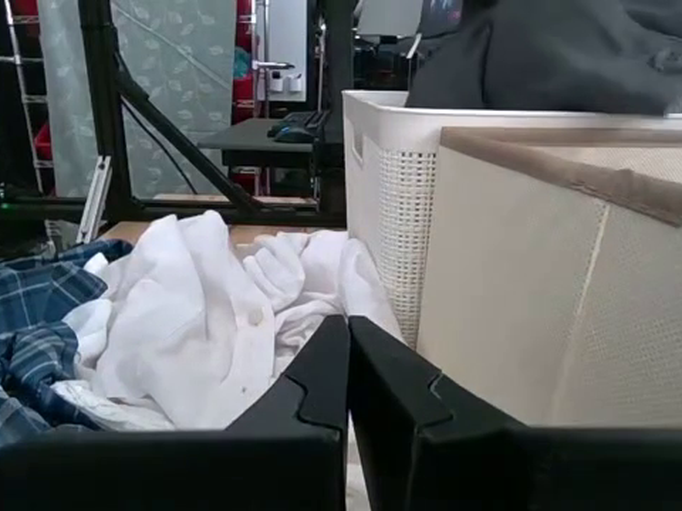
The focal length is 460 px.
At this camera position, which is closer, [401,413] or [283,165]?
[401,413]

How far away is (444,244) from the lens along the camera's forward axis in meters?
0.274

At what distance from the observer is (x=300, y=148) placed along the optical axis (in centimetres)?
111.9

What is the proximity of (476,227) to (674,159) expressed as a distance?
0.493 feet

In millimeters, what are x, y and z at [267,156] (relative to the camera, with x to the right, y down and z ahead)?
(-184, -246, 1136)

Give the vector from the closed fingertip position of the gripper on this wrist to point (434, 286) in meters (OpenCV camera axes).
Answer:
(0.056, 0.000, 0.181)

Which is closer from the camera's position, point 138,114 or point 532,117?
point 532,117

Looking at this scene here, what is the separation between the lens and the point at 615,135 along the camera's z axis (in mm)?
284

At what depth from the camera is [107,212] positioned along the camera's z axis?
0.709 metres

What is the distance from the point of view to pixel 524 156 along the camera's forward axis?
0.194 metres

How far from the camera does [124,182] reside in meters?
0.706

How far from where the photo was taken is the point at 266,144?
3.823ft

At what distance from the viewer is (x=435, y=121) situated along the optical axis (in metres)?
0.268

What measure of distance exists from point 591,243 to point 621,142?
0.506 feet

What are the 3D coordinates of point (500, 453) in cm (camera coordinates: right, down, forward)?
(1.4, 1.7, 4.1)

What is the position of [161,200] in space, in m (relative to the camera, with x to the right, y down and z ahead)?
(-0.312, -0.095, 0.774)

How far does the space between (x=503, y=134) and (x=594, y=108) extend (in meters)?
0.072

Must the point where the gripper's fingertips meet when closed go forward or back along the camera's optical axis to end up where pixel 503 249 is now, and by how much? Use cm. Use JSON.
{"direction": "forward", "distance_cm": 10.6}

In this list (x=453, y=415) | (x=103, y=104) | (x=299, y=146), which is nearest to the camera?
(x=453, y=415)

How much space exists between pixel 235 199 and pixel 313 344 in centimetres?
68.1

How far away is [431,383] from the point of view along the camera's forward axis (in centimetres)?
7.1

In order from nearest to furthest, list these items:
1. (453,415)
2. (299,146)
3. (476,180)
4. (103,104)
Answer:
(453,415) → (476,180) → (103,104) → (299,146)

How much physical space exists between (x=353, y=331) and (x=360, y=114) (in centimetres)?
27.6

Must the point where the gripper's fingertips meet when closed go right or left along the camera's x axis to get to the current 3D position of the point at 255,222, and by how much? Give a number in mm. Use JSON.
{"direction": "left", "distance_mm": 142}

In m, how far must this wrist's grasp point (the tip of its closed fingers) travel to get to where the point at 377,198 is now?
0.210

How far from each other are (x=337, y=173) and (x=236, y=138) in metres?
0.596

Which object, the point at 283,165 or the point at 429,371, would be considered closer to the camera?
the point at 429,371
